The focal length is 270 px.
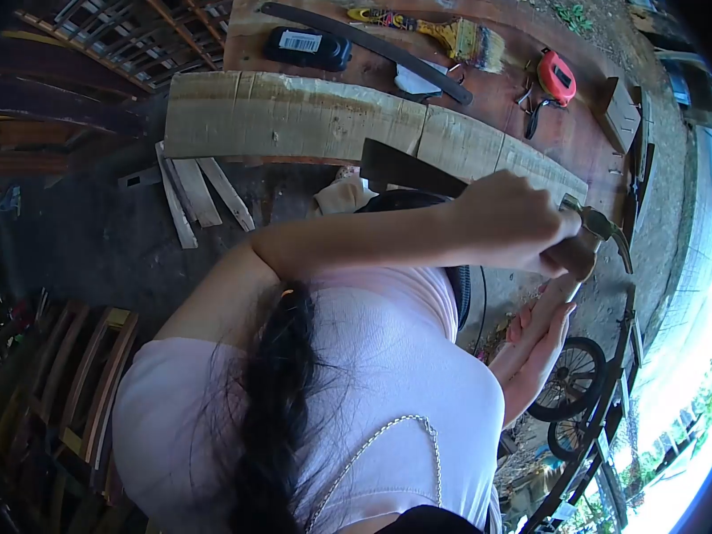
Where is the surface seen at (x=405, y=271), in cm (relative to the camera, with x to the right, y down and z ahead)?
(5.7, 0.5, 30.6)

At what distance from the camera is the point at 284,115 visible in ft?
0.923

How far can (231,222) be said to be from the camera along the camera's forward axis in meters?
1.276

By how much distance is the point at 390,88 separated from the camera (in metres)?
0.280

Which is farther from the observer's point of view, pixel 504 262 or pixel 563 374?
pixel 563 374

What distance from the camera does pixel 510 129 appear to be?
29.5 centimetres

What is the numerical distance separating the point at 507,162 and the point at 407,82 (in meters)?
0.161

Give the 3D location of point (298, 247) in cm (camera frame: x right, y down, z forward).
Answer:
(-5.3, -1.8, 24.7)

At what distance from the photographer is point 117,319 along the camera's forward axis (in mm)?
1333

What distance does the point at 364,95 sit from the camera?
0.274 meters

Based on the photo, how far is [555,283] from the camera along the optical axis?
25.3 cm

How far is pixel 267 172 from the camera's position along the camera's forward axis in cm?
114.5

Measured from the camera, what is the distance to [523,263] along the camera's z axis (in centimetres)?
18.3

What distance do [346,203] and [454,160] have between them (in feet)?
0.551

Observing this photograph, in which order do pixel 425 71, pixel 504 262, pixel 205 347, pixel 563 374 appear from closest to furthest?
1. pixel 205 347
2. pixel 504 262
3. pixel 425 71
4. pixel 563 374

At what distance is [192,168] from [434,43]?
3.890 feet

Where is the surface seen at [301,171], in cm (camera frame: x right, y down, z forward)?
(-24.0, -42.8, 114.7)

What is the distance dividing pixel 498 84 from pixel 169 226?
5.191ft

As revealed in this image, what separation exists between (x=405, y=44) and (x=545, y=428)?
2675mm

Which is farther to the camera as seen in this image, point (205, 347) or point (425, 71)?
point (425, 71)

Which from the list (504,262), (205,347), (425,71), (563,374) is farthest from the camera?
(563,374)

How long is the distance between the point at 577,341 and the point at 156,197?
9.615 feet
